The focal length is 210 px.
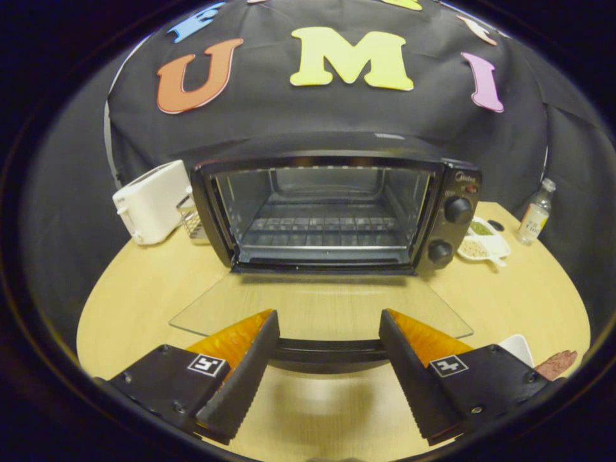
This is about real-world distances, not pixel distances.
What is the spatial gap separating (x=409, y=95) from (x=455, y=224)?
1.660 feet

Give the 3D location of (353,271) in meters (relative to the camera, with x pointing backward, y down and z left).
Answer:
(-0.273, 0.063, -0.062)

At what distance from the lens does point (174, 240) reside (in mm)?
415

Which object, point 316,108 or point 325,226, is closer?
point 325,226

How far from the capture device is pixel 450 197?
18.5cm

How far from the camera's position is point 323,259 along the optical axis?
283 mm

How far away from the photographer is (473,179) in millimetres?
167

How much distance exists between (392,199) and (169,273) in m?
0.460

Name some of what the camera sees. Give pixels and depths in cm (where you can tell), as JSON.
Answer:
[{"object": "white dish", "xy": [519, 348]}, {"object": "glass door", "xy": [319, 308]}, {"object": "table", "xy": [140, 301]}, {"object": "door handle", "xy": [330, 351]}, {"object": "oven", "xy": [333, 212], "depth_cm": 39.5}]

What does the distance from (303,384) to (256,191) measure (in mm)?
342

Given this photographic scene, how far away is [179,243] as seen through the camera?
404 millimetres

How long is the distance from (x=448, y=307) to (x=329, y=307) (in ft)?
0.565

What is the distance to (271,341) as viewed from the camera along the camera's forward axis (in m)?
0.122

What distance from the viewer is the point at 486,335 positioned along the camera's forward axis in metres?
0.159

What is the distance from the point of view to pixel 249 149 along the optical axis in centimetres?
24.1

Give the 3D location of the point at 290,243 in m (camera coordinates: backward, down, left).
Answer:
(-0.311, 0.021, 0.026)

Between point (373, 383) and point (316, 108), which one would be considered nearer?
point (373, 383)

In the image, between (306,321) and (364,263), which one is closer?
(306,321)
